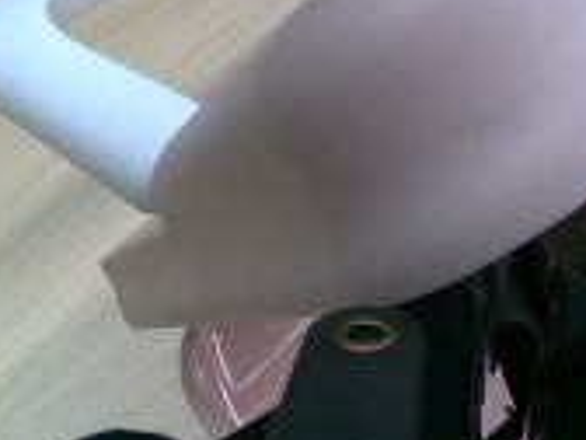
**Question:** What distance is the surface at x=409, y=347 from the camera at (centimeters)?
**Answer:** Looks like 7.3 centimeters.

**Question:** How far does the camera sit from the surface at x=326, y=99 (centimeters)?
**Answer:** Estimated at 7.7 centimeters.

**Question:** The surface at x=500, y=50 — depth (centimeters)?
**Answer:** I'd say 7.2 centimeters.

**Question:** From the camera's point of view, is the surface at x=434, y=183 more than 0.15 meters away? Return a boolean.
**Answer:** false

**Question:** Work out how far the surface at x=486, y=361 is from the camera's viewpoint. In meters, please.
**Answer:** 0.086 meters.

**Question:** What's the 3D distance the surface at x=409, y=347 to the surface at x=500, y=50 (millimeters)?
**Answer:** Best guess: 30 millimeters.

